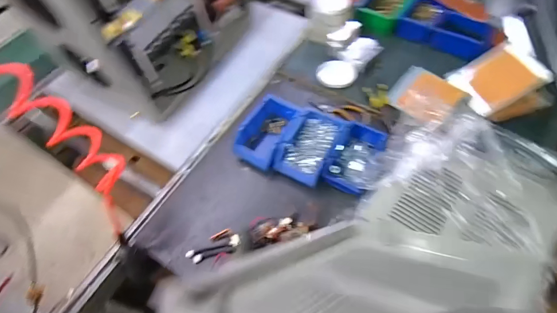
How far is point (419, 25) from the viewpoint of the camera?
953 mm

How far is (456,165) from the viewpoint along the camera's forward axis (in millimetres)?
641

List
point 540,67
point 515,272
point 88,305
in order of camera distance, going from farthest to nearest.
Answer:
point 540,67 → point 88,305 → point 515,272

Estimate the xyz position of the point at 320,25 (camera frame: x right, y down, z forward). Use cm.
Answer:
(12.7, -39.5, 98.0)

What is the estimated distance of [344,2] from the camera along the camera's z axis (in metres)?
0.963

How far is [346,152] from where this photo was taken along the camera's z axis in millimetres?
811

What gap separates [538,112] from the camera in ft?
2.672

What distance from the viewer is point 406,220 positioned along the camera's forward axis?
66.5cm

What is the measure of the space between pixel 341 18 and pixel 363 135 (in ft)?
1.313

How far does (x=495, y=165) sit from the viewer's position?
61.3cm

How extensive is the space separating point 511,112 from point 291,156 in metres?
0.566

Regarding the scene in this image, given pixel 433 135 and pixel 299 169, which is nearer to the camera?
pixel 433 135

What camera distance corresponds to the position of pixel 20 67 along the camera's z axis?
48.0cm

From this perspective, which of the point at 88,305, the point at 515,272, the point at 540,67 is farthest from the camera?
the point at 540,67

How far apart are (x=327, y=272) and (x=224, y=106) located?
2.265ft

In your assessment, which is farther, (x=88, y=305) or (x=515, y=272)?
(x=88, y=305)

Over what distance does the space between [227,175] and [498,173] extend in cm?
58.7

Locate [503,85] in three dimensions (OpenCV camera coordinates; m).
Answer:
(0.569, -0.179, 0.820)

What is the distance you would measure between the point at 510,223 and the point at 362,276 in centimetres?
32.4

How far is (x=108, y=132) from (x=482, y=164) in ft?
3.309

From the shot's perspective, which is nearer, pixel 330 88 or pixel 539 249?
pixel 539 249

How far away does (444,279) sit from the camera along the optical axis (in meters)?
0.456

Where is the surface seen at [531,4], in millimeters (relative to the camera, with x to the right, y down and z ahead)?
(797, -478, 1024)
